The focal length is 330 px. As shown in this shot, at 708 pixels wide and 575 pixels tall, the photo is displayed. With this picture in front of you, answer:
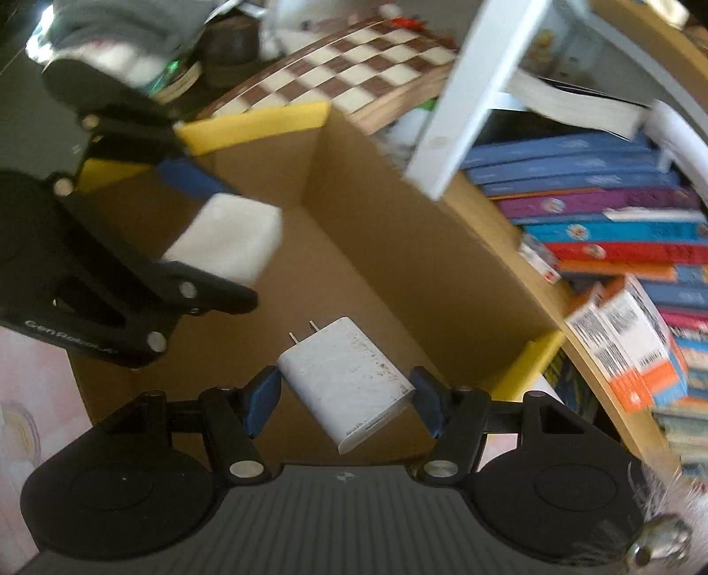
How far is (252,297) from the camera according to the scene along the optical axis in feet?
0.500

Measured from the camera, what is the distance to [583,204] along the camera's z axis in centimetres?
26.1

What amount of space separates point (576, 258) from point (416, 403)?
0.291 meters

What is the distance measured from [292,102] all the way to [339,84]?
5.1 cm

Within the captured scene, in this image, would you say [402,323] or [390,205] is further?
[402,323]

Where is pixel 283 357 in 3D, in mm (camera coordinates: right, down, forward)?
(-25, 27, 137)

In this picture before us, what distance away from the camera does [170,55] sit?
274mm

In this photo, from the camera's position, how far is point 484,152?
0.327 meters

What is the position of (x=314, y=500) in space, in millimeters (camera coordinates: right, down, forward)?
(-5, 34, 47)

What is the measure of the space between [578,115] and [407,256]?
0.201 metres

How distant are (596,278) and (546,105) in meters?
0.183

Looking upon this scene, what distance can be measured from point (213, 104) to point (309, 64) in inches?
4.59

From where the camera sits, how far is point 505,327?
0.612 feet

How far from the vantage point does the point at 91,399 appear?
85 mm

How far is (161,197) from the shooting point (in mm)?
199

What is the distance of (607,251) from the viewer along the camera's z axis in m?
0.259

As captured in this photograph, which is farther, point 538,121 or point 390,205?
point 538,121

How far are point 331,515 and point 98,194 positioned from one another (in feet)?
0.699

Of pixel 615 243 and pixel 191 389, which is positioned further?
pixel 615 243

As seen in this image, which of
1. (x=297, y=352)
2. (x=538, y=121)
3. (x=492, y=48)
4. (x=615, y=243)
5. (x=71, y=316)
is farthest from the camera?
(x=538, y=121)

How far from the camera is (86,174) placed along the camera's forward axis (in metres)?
0.141

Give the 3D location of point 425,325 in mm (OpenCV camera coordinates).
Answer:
(64, 25, 251)

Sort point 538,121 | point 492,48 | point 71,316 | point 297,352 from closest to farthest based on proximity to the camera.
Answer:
point 71,316 < point 297,352 < point 492,48 < point 538,121
